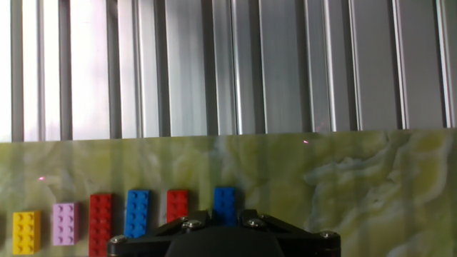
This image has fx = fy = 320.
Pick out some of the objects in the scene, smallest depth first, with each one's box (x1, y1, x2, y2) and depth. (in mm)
blue lego brick: [214, 187, 237, 226], 228 mm
yellow lego brick: [13, 211, 41, 255], 247 mm
pink lego brick: [53, 203, 79, 246], 250 mm
red lego brick: [89, 194, 113, 257], 251 mm
blue lego brick: [124, 190, 149, 238], 253 mm
red lego brick: [167, 190, 188, 222], 253 mm

